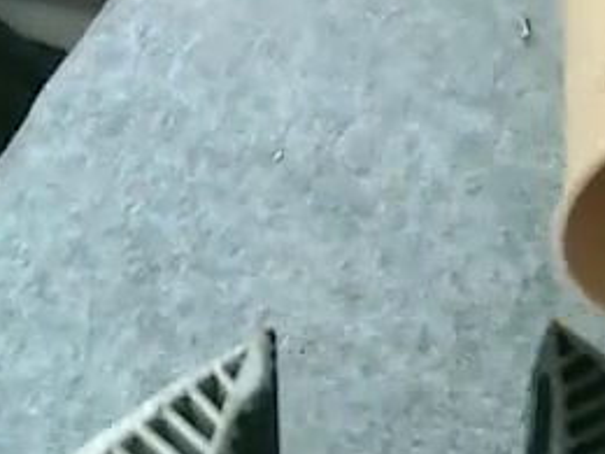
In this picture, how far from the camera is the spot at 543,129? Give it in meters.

0.247m

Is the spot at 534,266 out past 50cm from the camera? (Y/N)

N

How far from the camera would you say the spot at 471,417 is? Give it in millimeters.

229mm

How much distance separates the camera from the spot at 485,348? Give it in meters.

0.233m

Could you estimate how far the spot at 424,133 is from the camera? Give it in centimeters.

26.1cm

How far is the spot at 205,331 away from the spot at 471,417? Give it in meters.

0.073m

